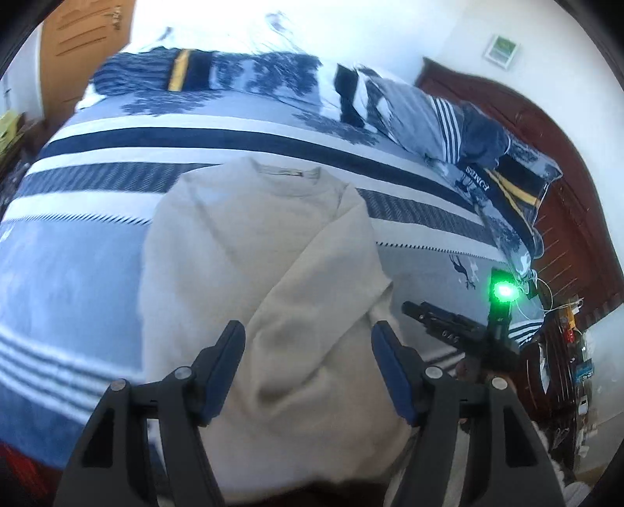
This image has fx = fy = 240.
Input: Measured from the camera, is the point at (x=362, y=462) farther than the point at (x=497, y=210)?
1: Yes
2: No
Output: 2
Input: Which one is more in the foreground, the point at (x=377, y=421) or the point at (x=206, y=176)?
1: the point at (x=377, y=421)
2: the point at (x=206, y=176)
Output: 1
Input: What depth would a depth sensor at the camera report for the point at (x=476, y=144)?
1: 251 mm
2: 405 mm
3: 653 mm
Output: 3
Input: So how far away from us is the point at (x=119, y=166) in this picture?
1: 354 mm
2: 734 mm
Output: 1
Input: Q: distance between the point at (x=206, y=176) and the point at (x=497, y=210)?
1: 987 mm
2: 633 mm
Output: 1
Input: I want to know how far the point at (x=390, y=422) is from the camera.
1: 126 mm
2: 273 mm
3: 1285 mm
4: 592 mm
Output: 2
